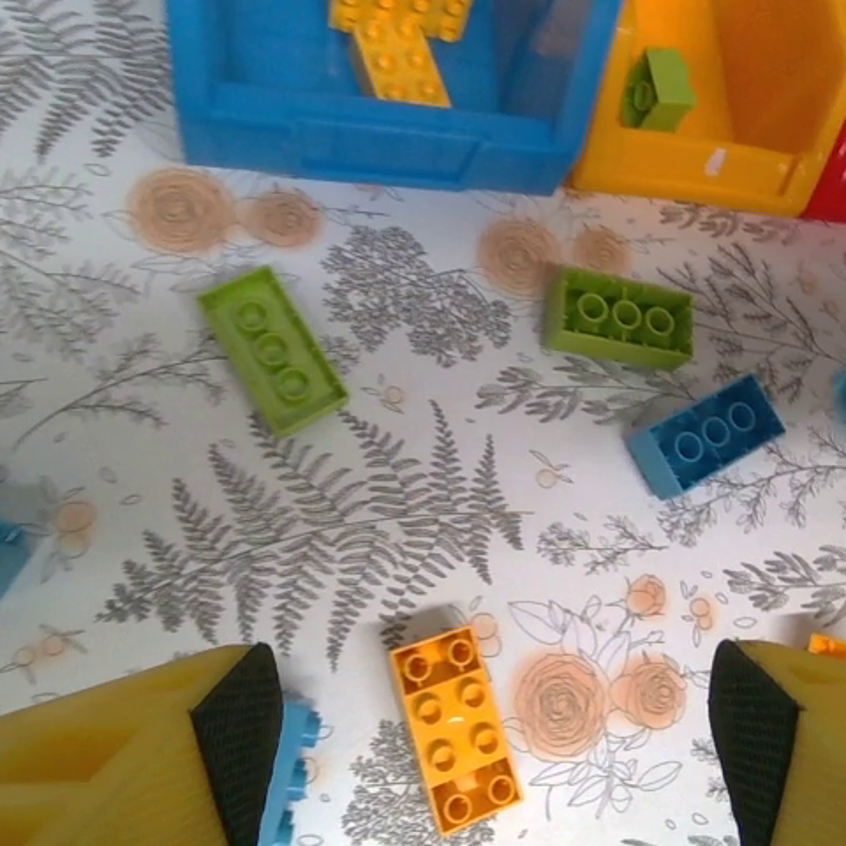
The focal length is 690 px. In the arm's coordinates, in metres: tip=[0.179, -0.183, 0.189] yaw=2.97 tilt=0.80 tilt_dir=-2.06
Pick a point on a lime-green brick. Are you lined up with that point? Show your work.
Lime-green brick: at (658, 101)
Where the gripper would land if lowered vertically: (350, 651)
Gap right in the image ≈ 0.130 m
Gap up in the image ≈ 0.246 m
Image right, in the arm's axes = (cos(yaw), sin(yaw)) = (cos(2.97), sin(2.97)) = (-0.985, 0.171)
Image up, in the arm's axes = (-sin(yaw), cos(yaw)) = (-0.171, -0.985)
Move = gap right × image right + gap up × image up = 0.130 × (-0.985, 0.171) + 0.246 × (-0.171, -0.985) = (-0.170, -0.220) m
New position = tip + move = (0.179, -0.183) + (-0.170, -0.220) = (0.009, -0.403) m
Distance to move = √((-0.170)² + (-0.220)²) = 0.278 m
Lined up (within 0.02 m)? 0.278 ≥ 0.02, so no
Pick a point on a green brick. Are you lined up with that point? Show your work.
Green brick: at (267, 339)
Where the gripper would land if lowered vertically: (350, 651)
Gap right in the image ≈ -0.038 m
Gap up in the image ≈ 0.116 m
Image right, in the arm's axes = (cos(yaw), sin(yaw)) = (cos(2.97), sin(2.97)) = (-0.985, 0.171)
Image up, in the arm's axes = (-sin(yaw), cos(yaw)) = (-0.171, -0.985)
Move = gap right × image right + gap up × image up = -0.038 × (-0.985, 0.171) + 0.116 × (-0.171, -0.985) = (0.018, -0.121) m
New position = tip + move = (0.179, -0.183) + (0.018, -0.121) = (0.197, -0.304) m
Distance to move = √(0.018² + (-0.121)²) = 0.122 m
Lined up (within 0.02 m)? 0.122 ≥ 0.02, so no
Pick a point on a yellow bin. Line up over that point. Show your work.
Yellow bin: at (776, 66)
Where the gripper would land if lowered vertically: (350, 651)
Gap right in the image ≈ 0.194 m
Gap up in the image ≈ 0.275 m
Image right, in the arm's axes = (cos(yaw), sin(yaw)) = (cos(2.97), sin(2.97)) = (-0.985, 0.171)
Image up, in the arm's axes = (-sin(yaw), cos(yaw)) = (-0.171, -0.985)
Move = gap right × image right + gap up × image up = 0.194 × (-0.985, 0.171) + 0.275 × (-0.171, -0.985) = (-0.238, -0.238) m
New position = tip + move = (0.179, -0.183) + (-0.238, -0.238) = (-0.059, -0.421) m
Distance to move = √((-0.238)² + (-0.238)²) = 0.337 m
Lined up already (within 0.02 m)? 0.337 ≥ 0.02, so no
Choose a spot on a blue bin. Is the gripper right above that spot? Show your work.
Blue bin: at (270, 97)
Where the gripper would land if lowered vertically: (350, 651)
Gap right in the image ≈ -0.043 m
Gap up in the image ≈ 0.187 m
Image right, in the arm's axes = (cos(yaw), sin(yaw)) = (cos(2.97), sin(2.97)) = (-0.985, 0.171)
Image up, in the arm's axes = (-sin(yaw), cos(yaw)) = (-0.171, -0.985)
Move = gap right × image right + gap up × image up = -0.043 × (-0.985, 0.171) + 0.187 × (-0.171, -0.985) = (0.010, -0.192) m
New position = tip + move = (0.179, -0.183) + (0.010, -0.192) = (0.189, -0.375) m
Distance to move = √(0.010² + (-0.192)²) = 0.192 m
Lined up (within 0.02 m)? 0.192 ≥ 0.02, so no
